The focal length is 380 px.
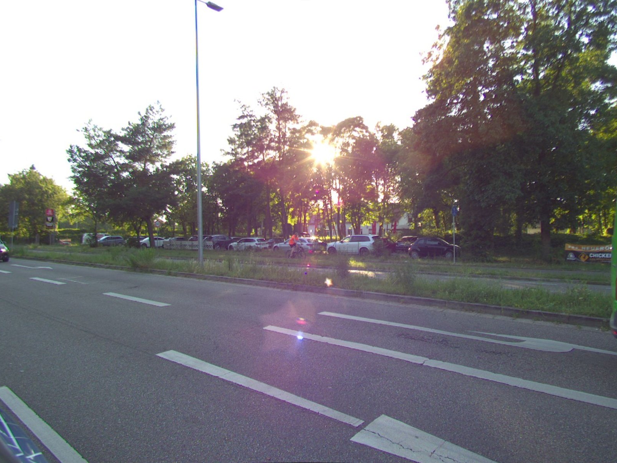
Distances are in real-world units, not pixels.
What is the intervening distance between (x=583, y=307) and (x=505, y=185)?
46.2 ft

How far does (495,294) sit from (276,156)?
43.1 m

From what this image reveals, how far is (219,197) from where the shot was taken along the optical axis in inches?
2265

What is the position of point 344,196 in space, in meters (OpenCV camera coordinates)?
(4.33, -4.00, 46.00)

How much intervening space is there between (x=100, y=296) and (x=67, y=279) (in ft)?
16.8

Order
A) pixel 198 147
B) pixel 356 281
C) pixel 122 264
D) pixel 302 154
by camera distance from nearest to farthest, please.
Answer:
pixel 356 281 < pixel 198 147 < pixel 122 264 < pixel 302 154

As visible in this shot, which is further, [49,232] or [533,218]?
[49,232]

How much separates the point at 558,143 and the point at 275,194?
43192 millimetres

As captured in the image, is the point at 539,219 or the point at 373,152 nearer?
the point at 539,219

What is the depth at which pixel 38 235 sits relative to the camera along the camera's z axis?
2617 inches

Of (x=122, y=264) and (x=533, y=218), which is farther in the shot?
(x=533, y=218)

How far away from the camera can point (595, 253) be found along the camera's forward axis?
20432 mm

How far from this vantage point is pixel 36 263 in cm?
2185

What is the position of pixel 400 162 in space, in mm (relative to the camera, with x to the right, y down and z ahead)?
(9933, -7291, 41845)

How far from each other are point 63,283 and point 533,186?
23611 millimetres

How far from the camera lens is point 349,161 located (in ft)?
154

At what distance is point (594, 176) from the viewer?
20.1m

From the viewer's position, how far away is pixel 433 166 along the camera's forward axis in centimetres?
2634

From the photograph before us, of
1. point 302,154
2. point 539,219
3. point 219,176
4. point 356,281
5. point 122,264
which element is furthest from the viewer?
point 219,176

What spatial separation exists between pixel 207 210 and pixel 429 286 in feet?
175

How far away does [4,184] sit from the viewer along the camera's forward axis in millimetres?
72091

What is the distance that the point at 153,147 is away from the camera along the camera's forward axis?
37.9m

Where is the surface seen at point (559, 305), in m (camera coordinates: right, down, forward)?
(4.34, 1.24, 6.67)
